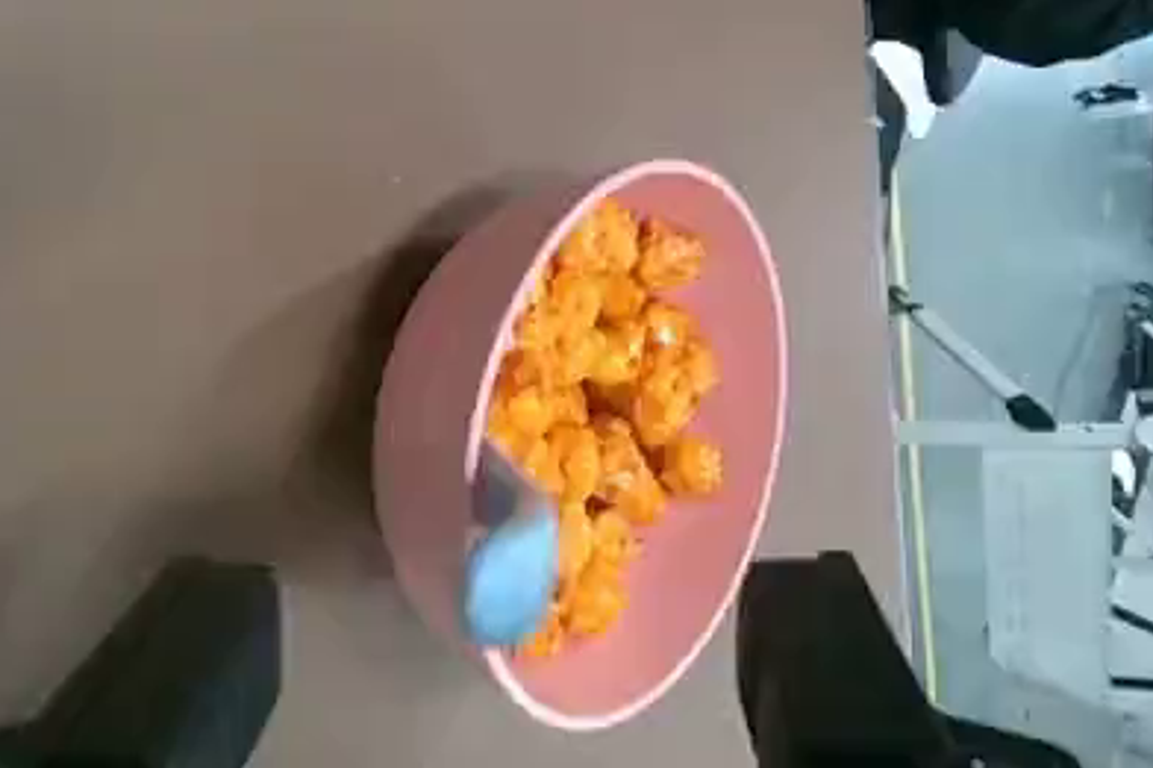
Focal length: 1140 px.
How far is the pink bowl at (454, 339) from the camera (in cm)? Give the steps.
Real size: about 12.2 cm
Edges: (579, 186), (579, 731)
Size in pixels = 731 - 186 = 545 px
Distance from the camera = focal length * real size / size in pixels = 1140 * 12.2 / 545 = 25.5 cm
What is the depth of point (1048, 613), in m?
2.484
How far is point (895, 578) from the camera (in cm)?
62.0
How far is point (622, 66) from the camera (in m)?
0.352
